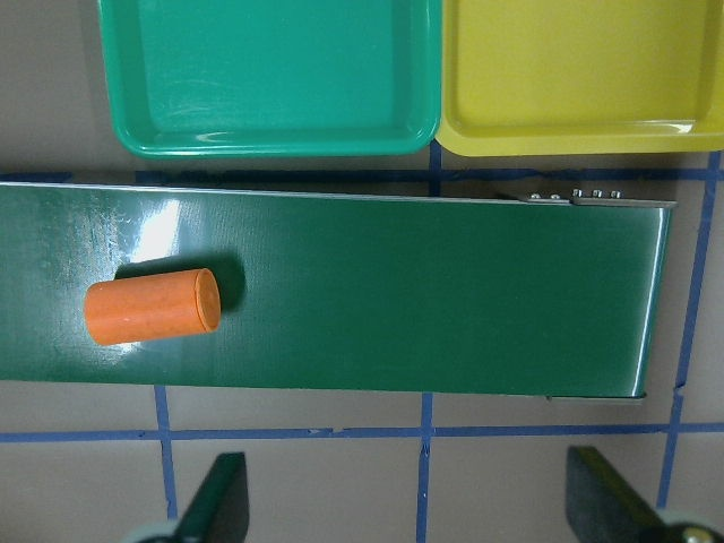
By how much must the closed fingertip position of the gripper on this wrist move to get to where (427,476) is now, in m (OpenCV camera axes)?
(0.049, 0.141, 0.349)

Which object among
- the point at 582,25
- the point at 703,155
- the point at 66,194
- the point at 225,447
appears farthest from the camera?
the point at 225,447

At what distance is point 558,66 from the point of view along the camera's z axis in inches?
16.55

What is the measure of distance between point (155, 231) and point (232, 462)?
278 mm

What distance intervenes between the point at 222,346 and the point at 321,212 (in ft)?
0.421

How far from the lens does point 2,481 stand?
1.651 feet

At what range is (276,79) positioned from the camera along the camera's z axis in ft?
1.365

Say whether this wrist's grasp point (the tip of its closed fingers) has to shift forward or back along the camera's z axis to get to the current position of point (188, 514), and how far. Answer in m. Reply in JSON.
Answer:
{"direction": "back", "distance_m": 0.047}

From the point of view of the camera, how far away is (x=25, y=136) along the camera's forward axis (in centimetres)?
42.6

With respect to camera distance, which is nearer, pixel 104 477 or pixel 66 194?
pixel 66 194

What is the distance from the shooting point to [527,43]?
0.416 metres

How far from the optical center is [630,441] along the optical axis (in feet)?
1.657

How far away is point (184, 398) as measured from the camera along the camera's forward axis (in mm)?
485

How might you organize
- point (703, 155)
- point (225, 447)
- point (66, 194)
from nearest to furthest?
point (66, 194) < point (703, 155) < point (225, 447)

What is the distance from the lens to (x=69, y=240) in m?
0.378

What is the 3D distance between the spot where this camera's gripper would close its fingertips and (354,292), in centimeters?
23.5

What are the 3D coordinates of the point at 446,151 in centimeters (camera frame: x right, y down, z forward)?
(6.8, -10.0, 43.5)

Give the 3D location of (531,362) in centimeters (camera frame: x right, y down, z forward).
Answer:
(12.8, 7.0, 40.5)

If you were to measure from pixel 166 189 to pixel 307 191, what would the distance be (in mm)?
116

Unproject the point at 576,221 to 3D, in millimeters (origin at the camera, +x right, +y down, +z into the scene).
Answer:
(153, -36, 379)

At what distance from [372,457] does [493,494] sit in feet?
0.415

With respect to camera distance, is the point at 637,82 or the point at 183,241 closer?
the point at 183,241

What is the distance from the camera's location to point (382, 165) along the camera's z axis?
437 millimetres

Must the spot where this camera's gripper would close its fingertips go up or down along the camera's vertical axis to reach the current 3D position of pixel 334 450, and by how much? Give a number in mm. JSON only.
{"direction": "down", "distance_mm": 113}

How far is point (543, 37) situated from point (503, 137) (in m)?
0.087

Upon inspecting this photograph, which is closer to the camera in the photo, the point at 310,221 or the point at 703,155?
the point at 310,221

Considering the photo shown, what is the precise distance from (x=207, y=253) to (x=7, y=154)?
0.202 meters
